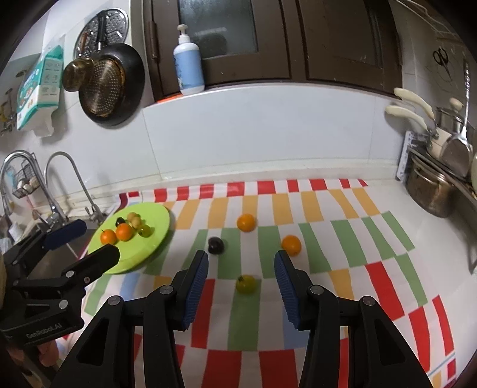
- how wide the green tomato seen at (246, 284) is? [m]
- 0.027 meters
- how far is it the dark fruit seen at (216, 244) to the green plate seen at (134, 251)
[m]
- 0.173 meters
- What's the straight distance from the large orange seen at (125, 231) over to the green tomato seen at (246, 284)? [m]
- 0.277 meters
